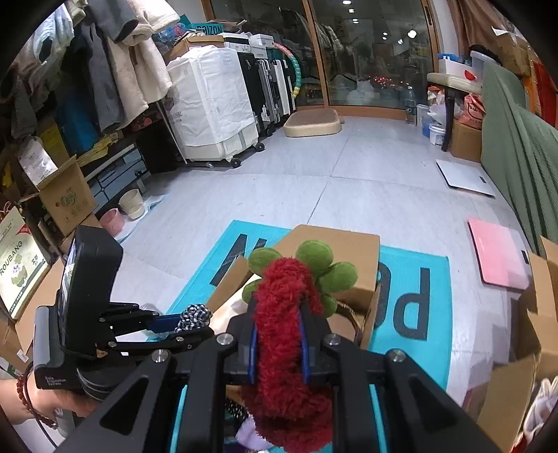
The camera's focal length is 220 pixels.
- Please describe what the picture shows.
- The picture shows a cluttered room with a light floor, where a black gripper device is positioned over an open cardboard box resting on a turquoise mat, with clothes, boxes and luggage around the edges.
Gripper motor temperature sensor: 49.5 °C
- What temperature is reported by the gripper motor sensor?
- The gripper motor sensor reports a temperature of 49.5 °C.
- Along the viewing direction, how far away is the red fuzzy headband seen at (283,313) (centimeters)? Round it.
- About 9 cm.
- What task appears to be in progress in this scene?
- A handheld gripper appears to be moving a fuzzy item at an open cardboard box.
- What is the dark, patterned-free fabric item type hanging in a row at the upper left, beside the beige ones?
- Clothes
